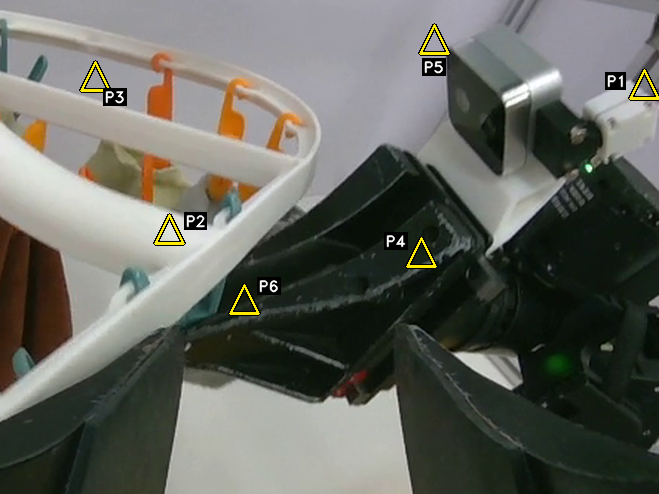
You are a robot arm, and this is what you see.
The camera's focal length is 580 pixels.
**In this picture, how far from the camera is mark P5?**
0.933 m

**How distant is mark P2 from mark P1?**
0.692 m

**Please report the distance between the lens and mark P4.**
0.217 m

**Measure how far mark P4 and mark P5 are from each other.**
0.798 m

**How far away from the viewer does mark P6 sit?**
0.233 m

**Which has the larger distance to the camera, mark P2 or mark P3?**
Mark P3

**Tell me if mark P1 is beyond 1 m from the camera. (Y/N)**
N

